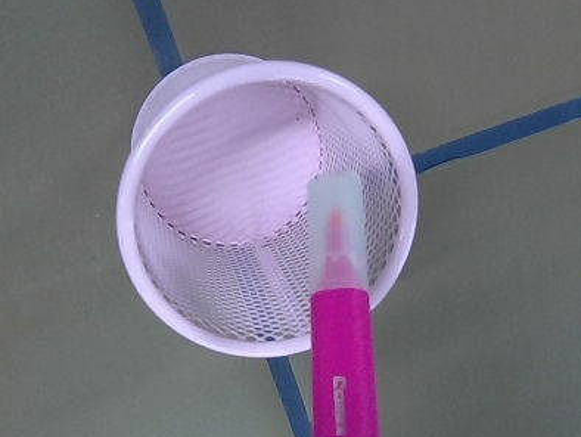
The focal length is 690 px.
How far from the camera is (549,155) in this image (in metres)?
0.329

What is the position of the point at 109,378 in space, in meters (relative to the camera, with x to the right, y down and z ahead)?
(-0.083, 0.074, 0.313)

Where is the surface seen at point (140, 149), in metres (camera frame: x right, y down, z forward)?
(-0.041, -0.019, 0.189)

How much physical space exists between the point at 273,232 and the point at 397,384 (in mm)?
110

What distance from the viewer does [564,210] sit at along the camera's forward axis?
0.340 meters

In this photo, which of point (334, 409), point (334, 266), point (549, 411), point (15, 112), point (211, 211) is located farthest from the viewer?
point (549, 411)

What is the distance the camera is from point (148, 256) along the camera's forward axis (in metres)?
0.215

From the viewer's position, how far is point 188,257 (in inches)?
10.60

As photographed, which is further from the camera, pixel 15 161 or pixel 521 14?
pixel 521 14

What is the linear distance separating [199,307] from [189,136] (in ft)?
0.285

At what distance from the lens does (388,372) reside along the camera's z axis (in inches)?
13.60

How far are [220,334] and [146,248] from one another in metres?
0.036

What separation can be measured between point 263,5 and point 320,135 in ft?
0.185

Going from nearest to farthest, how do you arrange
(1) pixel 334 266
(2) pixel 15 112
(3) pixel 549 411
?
(1) pixel 334 266 < (2) pixel 15 112 < (3) pixel 549 411

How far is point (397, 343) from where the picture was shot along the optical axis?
341mm

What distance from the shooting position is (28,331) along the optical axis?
0.980 feet

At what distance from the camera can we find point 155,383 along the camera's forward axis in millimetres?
319

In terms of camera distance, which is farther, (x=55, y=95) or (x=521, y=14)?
(x=521, y=14)

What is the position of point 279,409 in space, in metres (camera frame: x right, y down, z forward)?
(-0.006, 0.096, 0.338)

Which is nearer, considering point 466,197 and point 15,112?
point 15,112

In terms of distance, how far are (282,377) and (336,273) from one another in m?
0.172

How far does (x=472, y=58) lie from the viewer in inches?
12.09

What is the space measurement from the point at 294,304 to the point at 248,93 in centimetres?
9.3
